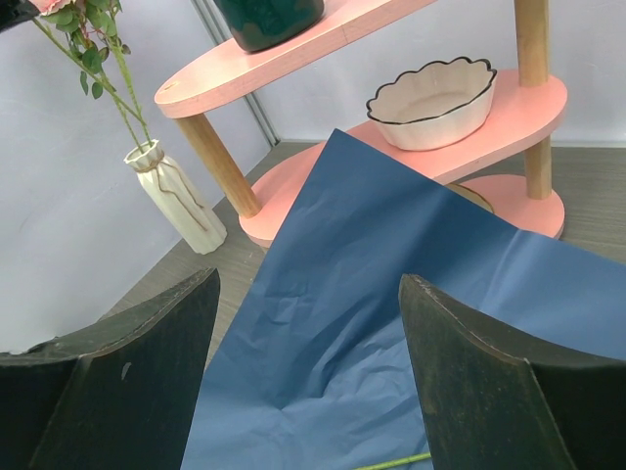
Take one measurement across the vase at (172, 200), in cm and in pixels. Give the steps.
Real size ≈ 7.7 cm
Edges: (160, 210), (192, 185)
Size in pixels = √((192 - 160)² + (210 - 185)²) = 41 px
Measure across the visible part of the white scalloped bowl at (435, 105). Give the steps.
Real size ≈ 11.9 cm
Edges: (378, 127), (494, 82)
Size in pixels = √((494 - 378)² + (127 - 82)²) = 124 px
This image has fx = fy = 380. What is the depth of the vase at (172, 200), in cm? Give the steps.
Distance from the camera = focal length · real size / size in pixels = 380 · 7.7 / 41 = 71.4 cm
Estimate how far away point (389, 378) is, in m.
0.45
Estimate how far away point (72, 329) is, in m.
0.82
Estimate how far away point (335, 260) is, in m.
0.41
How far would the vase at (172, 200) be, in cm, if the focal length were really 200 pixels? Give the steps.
Distance from the camera = focal length · real size / size in pixels = 200 · 7.7 / 41 = 37.6 cm
